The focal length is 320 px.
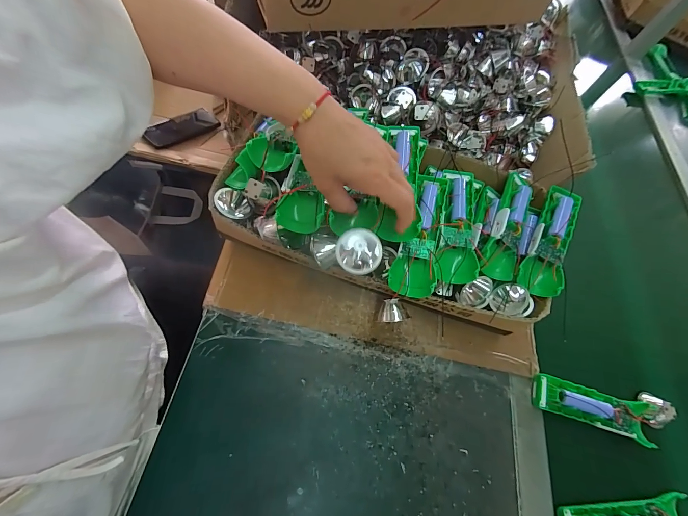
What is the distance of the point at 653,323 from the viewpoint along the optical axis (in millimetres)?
606

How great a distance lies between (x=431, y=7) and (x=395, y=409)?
0.48 meters

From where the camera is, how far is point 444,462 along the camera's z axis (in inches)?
13.84

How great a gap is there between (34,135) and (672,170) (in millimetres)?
1001

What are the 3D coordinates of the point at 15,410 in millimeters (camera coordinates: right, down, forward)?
(-179, 83, 173)

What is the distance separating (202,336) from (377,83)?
1.410 feet

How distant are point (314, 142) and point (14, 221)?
0.616ft

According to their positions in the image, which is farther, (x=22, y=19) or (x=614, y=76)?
(x=614, y=76)

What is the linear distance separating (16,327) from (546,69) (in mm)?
695

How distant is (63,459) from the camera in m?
0.19

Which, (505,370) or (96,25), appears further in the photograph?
(505,370)

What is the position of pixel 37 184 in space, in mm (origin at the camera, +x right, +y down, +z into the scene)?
(-163, -39, 169)

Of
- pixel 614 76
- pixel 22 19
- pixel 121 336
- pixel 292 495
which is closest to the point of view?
pixel 22 19

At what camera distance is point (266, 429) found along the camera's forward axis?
1.120 feet

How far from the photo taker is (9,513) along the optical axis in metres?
0.17

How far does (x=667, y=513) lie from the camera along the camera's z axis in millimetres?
331

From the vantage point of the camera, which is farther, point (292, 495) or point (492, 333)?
point (492, 333)

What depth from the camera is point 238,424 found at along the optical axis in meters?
0.34

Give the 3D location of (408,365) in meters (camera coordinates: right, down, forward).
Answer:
(0.081, 0.133, 0.395)

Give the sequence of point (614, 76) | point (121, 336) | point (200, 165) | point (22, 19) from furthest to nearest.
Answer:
1. point (614, 76)
2. point (200, 165)
3. point (121, 336)
4. point (22, 19)

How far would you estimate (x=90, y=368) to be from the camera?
21.8 centimetres

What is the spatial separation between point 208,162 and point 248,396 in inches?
20.02

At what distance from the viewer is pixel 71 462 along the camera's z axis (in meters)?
0.20
